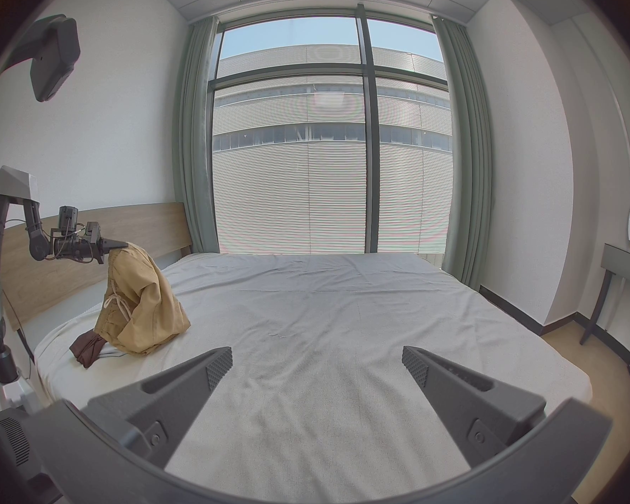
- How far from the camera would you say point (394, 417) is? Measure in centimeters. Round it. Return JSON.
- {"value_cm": 26}
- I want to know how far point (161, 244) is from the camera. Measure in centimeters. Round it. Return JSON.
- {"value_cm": 114}
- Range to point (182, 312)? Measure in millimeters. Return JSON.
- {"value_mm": 527}
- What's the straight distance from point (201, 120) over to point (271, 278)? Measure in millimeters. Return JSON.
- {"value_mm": 1470}
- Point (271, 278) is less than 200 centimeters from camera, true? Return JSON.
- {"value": true}
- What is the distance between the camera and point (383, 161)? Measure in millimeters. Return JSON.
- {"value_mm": 1354}
